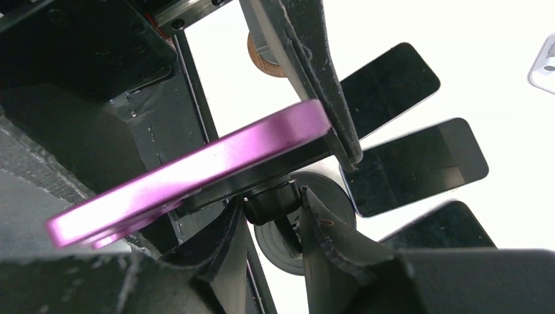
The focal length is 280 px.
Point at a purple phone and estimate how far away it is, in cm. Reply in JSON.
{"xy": [122, 209], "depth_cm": 6.0}
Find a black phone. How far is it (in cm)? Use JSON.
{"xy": [446, 229], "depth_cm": 29.3}
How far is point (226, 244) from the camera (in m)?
0.078
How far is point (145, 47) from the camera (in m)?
0.118
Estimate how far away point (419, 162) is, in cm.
30.6
